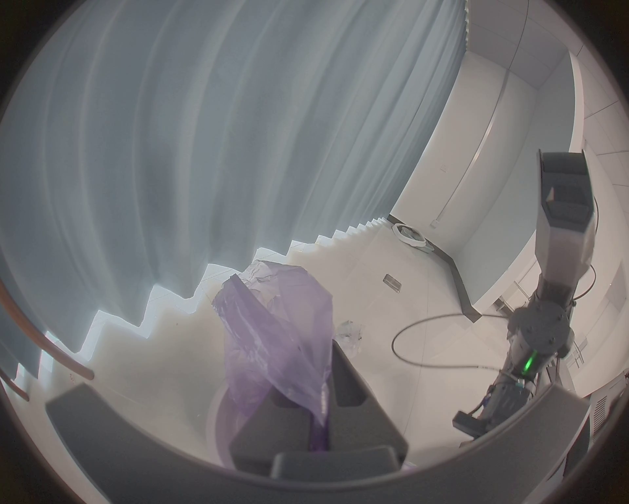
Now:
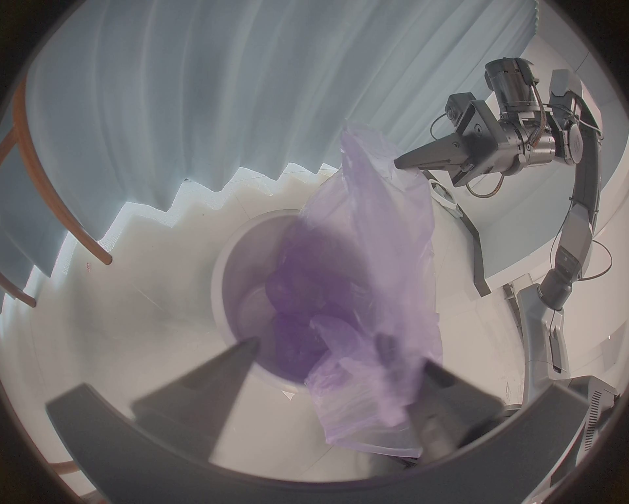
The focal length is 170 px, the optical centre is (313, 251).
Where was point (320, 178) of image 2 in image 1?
[291, 257]
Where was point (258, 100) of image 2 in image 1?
[217, 199]
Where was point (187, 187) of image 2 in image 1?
[159, 292]
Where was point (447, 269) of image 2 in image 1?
[433, 311]
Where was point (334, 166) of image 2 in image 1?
[303, 241]
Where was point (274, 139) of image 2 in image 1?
[238, 235]
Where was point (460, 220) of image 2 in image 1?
[433, 253]
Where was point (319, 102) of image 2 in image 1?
[279, 188]
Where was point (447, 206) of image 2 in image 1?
[416, 245]
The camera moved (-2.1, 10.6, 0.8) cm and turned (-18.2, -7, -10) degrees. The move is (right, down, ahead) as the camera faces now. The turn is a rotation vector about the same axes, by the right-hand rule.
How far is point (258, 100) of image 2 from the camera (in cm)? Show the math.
Same point in image 1: (217, 199)
Lens distortion: too large to triangulate
Depth by eye ~ 33.9 cm
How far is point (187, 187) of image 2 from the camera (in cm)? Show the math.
Same point in image 1: (159, 292)
Lens distortion: too large to triangulate
Depth by eye ~ 45.6 cm
